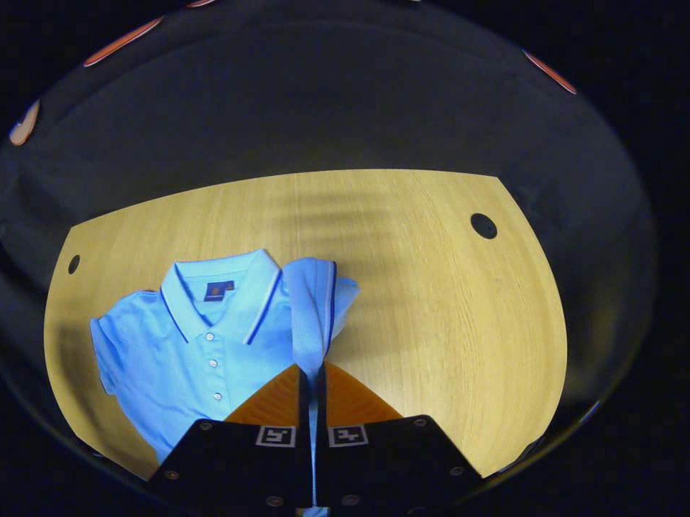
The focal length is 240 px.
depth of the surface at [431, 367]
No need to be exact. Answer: The surface at [431, 367] sits about 9 inches away.
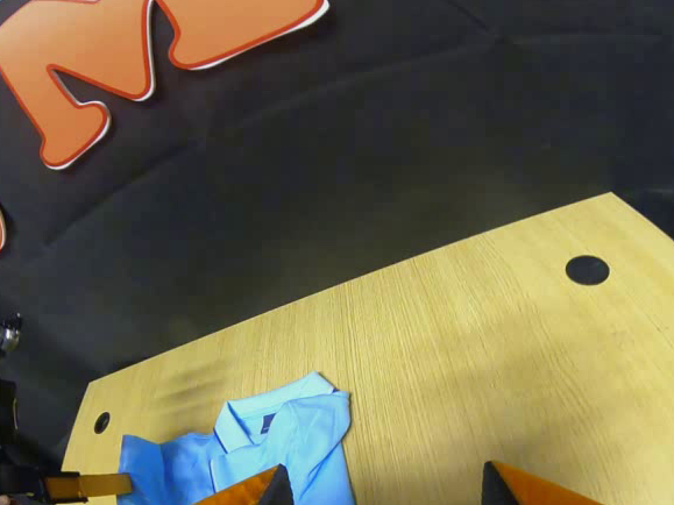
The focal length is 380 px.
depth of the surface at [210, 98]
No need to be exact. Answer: The surface at [210, 98] sits about 14 inches away.
